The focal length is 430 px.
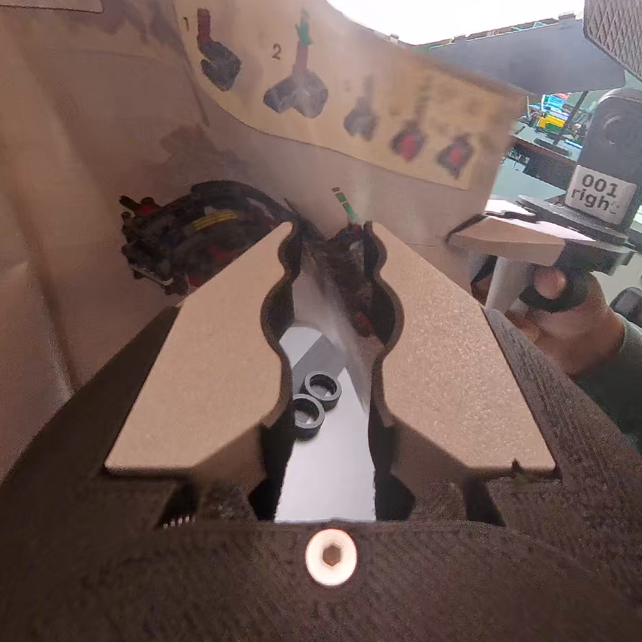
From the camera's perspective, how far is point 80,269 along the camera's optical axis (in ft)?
0.55

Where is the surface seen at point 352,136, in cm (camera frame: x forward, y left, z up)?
(14.7, -1.2, 6.9)

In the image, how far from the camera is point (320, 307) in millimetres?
173

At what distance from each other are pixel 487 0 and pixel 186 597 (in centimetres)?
50.8

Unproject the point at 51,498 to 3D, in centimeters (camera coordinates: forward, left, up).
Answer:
(6.5, 3.7, -2.4)

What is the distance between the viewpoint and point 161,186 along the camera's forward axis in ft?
0.59

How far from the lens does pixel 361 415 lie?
1.543ft

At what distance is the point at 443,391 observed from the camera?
0.254 feet

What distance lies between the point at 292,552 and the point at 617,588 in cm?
3.9

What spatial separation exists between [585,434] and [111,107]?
185 mm

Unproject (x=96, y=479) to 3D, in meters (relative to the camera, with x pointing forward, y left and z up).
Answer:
(0.067, 0.032, -0.022)

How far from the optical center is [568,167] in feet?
7.56

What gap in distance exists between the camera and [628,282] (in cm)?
90.1

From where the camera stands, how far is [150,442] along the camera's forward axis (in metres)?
0.07

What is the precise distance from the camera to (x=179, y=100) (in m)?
0.17
